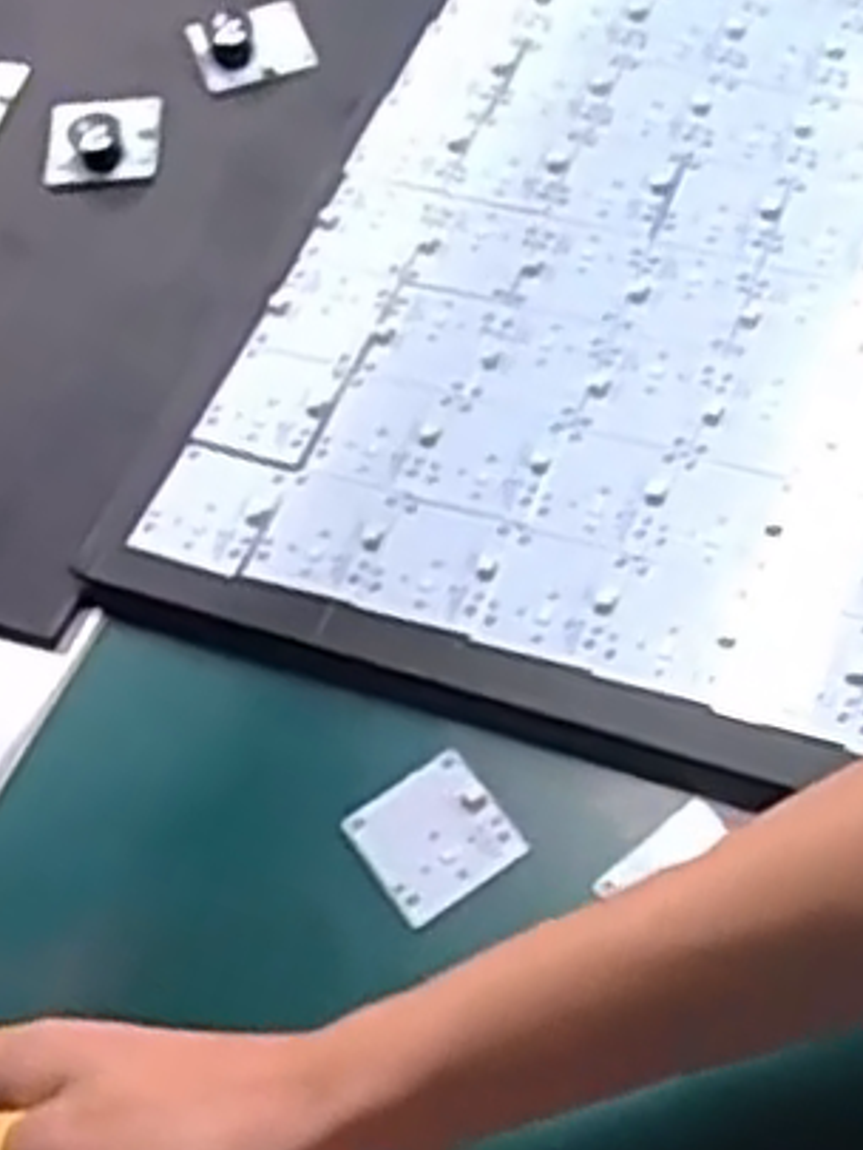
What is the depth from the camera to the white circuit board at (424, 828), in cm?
58.1
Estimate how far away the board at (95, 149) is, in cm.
75.8
